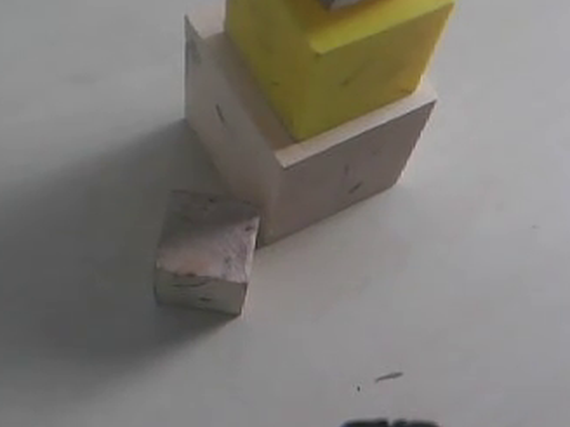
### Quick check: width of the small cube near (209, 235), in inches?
1.5 inches

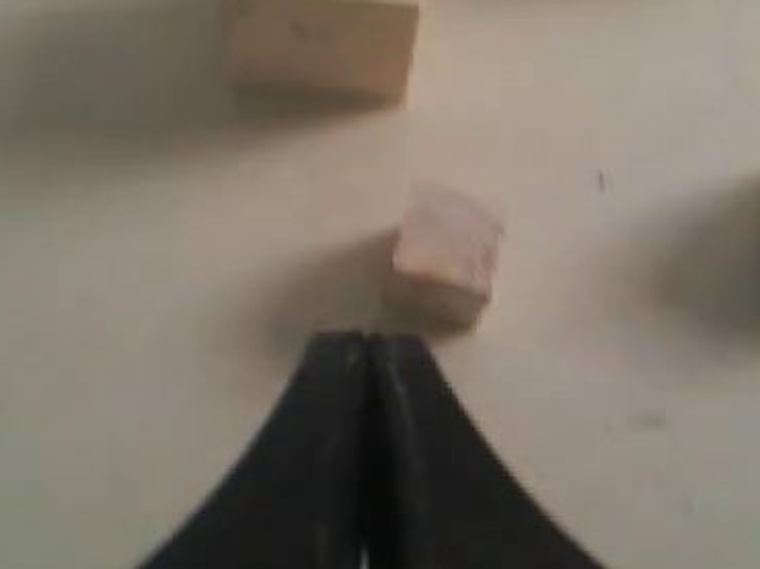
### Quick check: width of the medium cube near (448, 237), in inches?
1.4 inches

